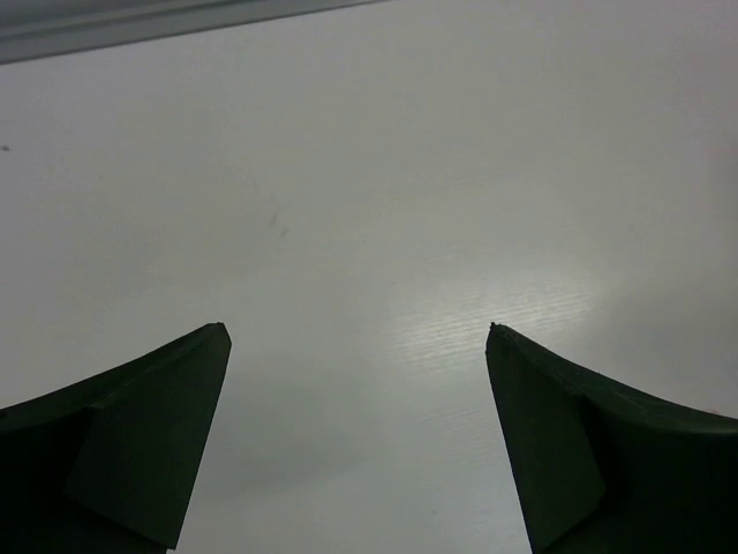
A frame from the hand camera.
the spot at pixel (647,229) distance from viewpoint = 17.5 inches
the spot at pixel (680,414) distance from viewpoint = 2.8 inches
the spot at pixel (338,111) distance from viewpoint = 18.0 inches
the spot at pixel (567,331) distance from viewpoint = 16.7 inches
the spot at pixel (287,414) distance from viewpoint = 15.9 inches
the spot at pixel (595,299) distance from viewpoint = 17.0 inches
